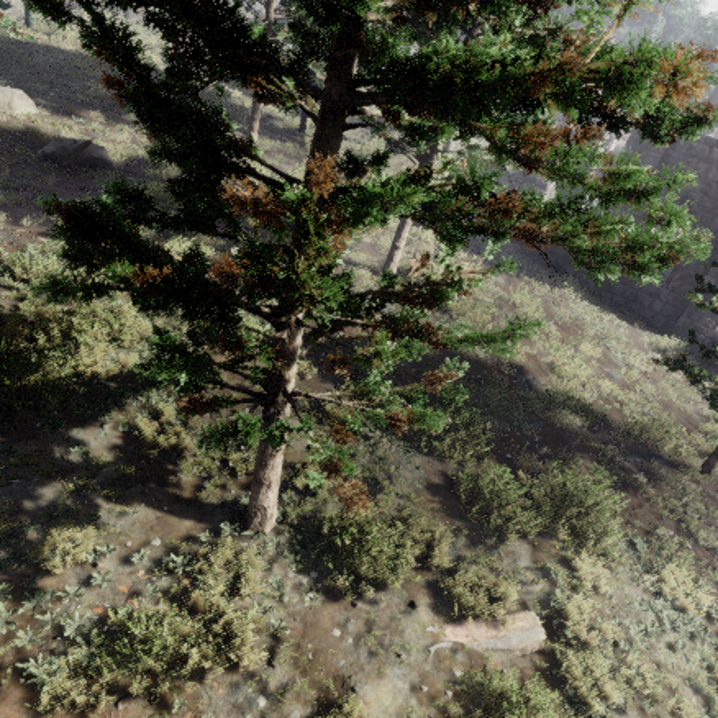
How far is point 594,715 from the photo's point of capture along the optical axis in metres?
5.89

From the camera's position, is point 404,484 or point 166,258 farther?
point 404,484

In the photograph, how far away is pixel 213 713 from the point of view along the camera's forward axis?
17.5ft

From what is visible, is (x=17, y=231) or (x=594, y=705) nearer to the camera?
(x=594, y=705)

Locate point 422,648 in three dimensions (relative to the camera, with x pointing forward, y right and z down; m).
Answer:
(6.32, 0.82, 3.74)

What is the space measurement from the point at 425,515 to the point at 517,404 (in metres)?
4.99

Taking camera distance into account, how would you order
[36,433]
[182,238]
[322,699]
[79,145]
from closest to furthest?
[322,699], [36,433], [182,238], [79,145]

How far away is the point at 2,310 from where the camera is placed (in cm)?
1046

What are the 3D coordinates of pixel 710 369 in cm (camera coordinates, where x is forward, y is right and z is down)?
(1847, 1325, 42)

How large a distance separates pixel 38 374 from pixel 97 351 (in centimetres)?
118

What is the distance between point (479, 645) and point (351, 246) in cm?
1312

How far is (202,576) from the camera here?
6638mm

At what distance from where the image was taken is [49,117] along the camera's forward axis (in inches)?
769

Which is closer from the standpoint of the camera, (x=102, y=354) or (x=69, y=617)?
(x=69, y=617)

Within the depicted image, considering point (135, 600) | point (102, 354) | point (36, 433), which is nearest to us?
point (135, 600)

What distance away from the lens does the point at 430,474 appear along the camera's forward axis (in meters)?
9.23

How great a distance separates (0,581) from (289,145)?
2283 cm

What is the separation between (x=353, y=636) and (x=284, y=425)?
296cm

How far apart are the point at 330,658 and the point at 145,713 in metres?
1.99

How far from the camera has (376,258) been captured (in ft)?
56.5

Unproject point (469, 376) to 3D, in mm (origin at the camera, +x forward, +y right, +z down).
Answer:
(12745, 2776, 475)

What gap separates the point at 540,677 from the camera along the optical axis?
6388 millimetres

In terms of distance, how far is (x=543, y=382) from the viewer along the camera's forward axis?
43.6 ft
